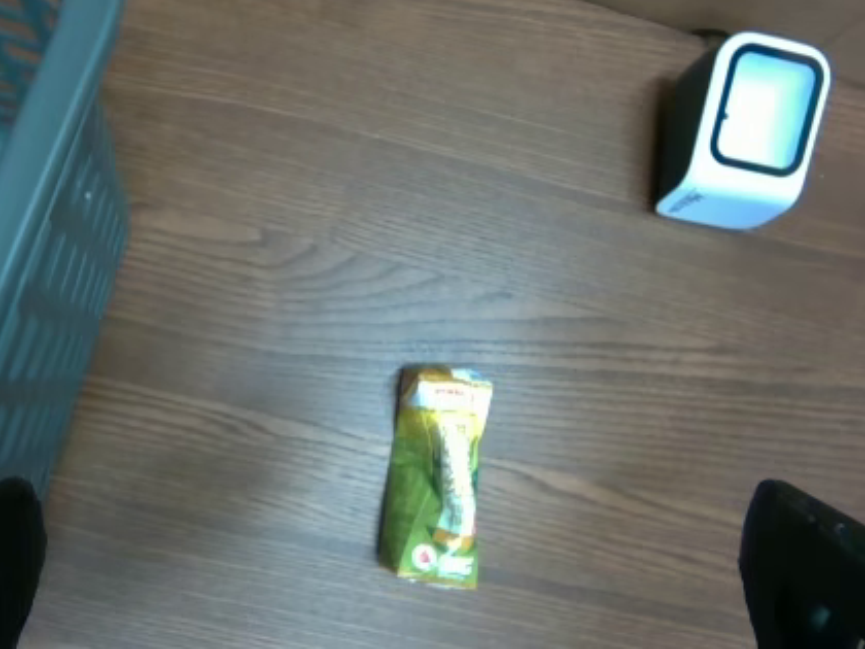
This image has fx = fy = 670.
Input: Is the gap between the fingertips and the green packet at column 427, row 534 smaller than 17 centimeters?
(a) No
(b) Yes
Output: (a) No
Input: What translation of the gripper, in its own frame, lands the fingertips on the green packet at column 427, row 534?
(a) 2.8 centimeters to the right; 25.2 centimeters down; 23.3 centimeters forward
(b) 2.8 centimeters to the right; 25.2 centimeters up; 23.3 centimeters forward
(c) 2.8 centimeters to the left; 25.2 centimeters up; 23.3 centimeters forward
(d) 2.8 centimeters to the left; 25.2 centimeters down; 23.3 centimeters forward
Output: (a) 2.8 centimeters to the right; 25.2 centimeters down; 23.3 centimeters forward
